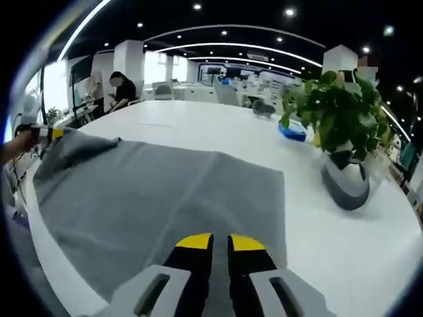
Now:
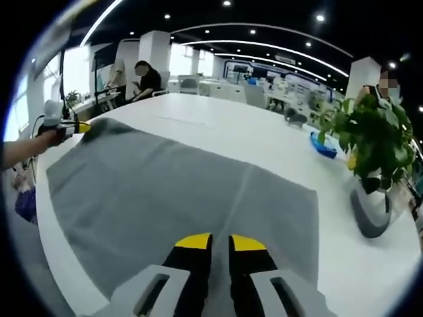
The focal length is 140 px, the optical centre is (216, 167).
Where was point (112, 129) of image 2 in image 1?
[90, 139]
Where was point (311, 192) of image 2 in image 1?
[277, 172]
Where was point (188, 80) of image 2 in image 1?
[162, 87]
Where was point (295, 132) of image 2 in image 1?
[263, 123]
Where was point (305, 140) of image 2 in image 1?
[274, 129]
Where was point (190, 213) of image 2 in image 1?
[157, 198]
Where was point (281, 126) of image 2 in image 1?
[250, 119]
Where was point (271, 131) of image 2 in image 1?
[239, 124]
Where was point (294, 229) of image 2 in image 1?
[257, 205]
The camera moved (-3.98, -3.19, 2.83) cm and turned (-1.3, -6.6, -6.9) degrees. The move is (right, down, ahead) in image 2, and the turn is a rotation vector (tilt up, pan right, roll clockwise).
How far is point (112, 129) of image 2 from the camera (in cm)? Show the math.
Match in image 1: (90, 139)
Lens distortion: too large to triangulate
Depth by eye ≈ 37.8 cm
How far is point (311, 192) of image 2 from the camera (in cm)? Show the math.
Match in image 1: (277, 172)
Lens distortion: too large to triangulate
Depth by eye ≈ 25.9 cm
